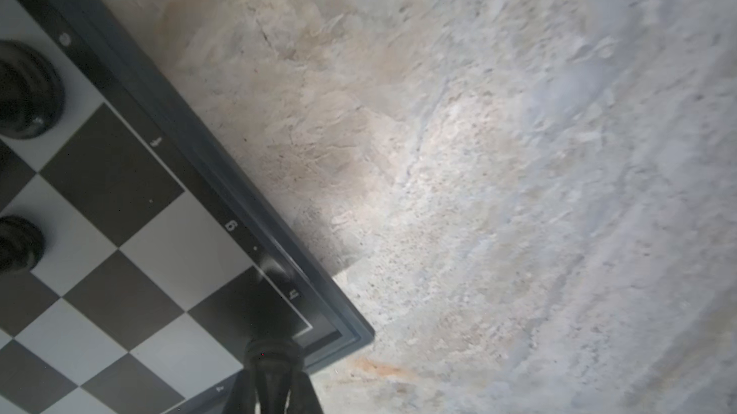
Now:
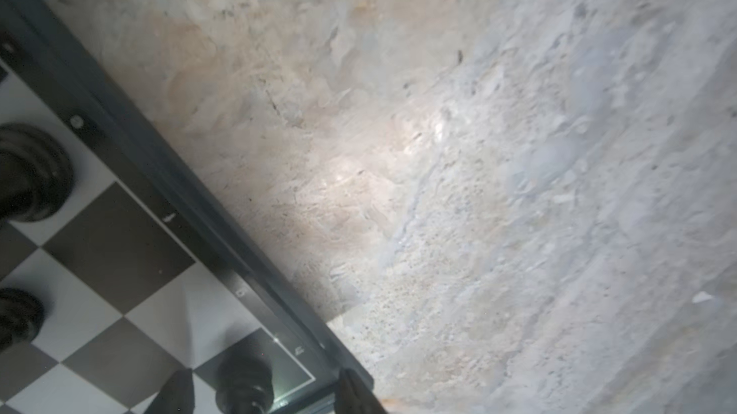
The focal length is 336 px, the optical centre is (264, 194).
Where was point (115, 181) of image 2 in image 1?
[104, 102]
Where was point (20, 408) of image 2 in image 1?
[27, 344]
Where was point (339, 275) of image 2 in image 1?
[340, 225]
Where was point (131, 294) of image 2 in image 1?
[124, 225]
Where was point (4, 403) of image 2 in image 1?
[13, 338]
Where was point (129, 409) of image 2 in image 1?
[128, 352]
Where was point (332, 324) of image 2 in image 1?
[336, 279]
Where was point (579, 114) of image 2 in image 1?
[603, 35]
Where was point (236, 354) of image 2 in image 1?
[230, 294]
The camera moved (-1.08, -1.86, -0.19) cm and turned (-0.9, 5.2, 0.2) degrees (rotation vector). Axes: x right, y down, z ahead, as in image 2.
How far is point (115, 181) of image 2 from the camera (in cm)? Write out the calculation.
Match in image 1: (104, 102)
Lens distortion: small
Without the rotation = (104, 102) rotated by (0.9, -5.2, -0.2) degrees = (64, 92)
Parallax in y = 92 - 181 = -89 px
Pixels from centre = 92 - 194 = -102 px
Depth = (focal length * move down - pixels from centre * move ahead) / parallax = (336 * (-1.86) - (-102) * (-0.19)) / (-89) = (-624.96 - 19.38) / (-89) = -644.34 / (-89) = 7.2 cm
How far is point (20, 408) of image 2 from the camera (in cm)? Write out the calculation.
Match in image 1: (27, 344)
Lens distortion: small, but non-square pixels can throw off triangulation
Estimated depth: about 10.8 cm
